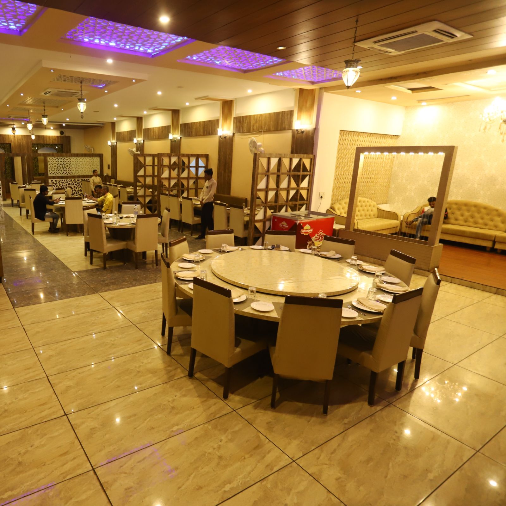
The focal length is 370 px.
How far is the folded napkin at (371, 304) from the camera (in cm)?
297.7
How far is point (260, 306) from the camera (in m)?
2.820
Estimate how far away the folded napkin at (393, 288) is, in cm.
341.4
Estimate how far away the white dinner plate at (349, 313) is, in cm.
280.9
